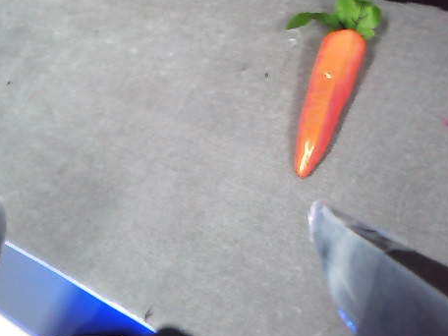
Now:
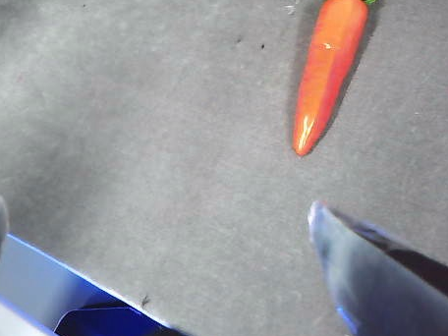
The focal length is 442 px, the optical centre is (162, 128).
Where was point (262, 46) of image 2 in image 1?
[266, 75]
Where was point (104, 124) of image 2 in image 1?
[113, 142]
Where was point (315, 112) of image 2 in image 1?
[316, 137]
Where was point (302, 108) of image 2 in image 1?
[303, 133]
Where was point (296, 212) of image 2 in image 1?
[296, 231]
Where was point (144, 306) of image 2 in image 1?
[147, 319]
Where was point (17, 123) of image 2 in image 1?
[27, 138]
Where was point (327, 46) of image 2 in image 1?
[328, 76]
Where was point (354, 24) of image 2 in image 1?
[352, 57]
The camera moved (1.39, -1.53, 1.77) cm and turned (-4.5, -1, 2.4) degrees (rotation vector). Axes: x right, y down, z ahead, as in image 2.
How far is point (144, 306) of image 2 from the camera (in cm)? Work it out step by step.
Same point in image 1: (147, 319)
Lens distortion: small
Corrected for the turn = (147, 319) rotated by (4.5, 1, -2.4) degrees = (162, 279)
Disparity in y = 279 - 306 = -27 px
Pixels from centre = 279 - 128 = 151 px
Depth = (focal length · move down - pixels from centre · move ahead) / disparity = (442 · (-1.53) - 151 · 1.77) / (-27) = (-676.26 - 267.27) / (-27) = -943.53 / (-27) = 34.9 cm
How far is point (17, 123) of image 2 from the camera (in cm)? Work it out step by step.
Same point in image 1: (27, 138)
Lens distortion: small
Corrected for the turn = (27, 138) rotated by (4.5, 1, -2.4) degrees = (35, 109)
Disparity in x = 35 - 17 = 18 px
Pixels from centre = 35 - 162 = -127 px
Depth = (focal length · move right - pixels from centre · move ahead) / disparity = (442 · 1.39 - (-127) · 1.77) / 18 = (614.38 - (-224.79)) / 18 = 839.17 / 18 = 46.6 cm
